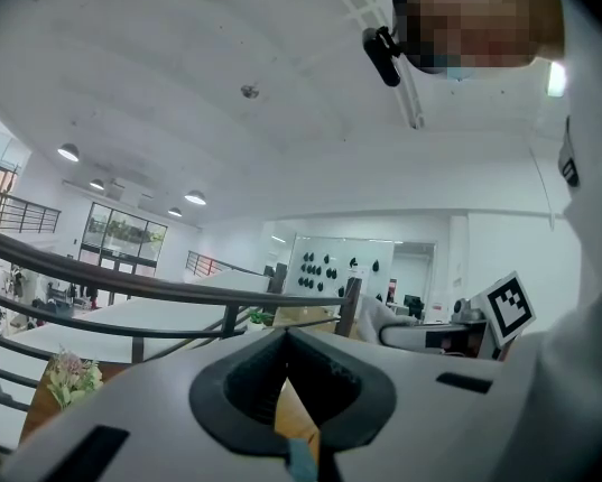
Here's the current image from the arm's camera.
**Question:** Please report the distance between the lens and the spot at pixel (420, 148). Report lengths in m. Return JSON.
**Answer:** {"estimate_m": 1.93}

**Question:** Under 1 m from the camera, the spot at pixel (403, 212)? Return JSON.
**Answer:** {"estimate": false}

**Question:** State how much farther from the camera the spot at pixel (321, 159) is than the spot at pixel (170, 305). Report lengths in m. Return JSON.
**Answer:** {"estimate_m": 1.39}

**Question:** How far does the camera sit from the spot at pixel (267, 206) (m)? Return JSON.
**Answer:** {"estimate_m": 3.40}

